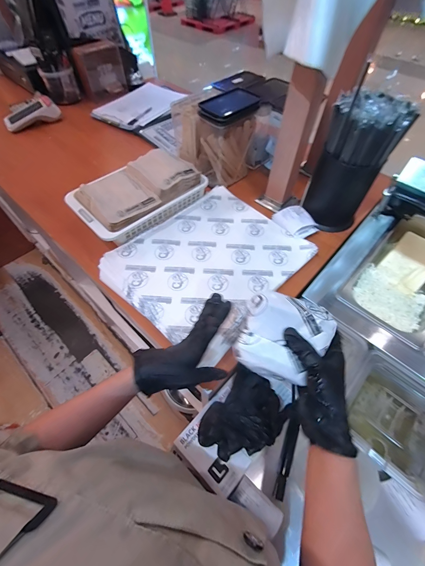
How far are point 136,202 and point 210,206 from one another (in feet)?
0.597

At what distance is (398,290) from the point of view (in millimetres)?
564

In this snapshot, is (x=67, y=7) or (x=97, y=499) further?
(x=67, y=7)

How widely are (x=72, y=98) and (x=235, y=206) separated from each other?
2.682 feet

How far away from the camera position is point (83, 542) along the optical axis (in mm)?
168

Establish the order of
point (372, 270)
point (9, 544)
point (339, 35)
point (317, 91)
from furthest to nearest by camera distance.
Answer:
point (372, 270)
point (317, 91)
point (339, 35)
point (9, 544)

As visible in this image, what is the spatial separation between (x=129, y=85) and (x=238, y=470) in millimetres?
1335

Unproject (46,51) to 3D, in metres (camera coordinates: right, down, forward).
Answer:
(-0.550, -0.771, 0.852)

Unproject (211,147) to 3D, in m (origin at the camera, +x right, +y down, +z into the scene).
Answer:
(-0.002, -0.320, 0.606)

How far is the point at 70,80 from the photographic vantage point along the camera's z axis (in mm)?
916

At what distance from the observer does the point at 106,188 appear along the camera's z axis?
1.912ft

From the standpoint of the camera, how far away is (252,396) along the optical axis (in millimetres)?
441

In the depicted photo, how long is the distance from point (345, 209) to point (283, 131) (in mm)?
218

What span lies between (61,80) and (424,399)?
136.2cm

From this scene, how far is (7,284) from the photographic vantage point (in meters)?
1.580

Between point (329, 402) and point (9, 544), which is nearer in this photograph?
point (9, 544)

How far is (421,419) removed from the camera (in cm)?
42.3

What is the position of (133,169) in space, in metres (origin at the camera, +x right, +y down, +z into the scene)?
(-0.192, -0.276, 0.624)

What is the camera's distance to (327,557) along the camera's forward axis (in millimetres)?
239

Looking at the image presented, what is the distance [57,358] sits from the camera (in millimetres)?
1346

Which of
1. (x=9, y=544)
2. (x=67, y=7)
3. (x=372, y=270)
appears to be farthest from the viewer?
(x=67, y=7)

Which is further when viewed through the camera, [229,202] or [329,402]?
[229,202]

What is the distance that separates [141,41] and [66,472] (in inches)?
98.82
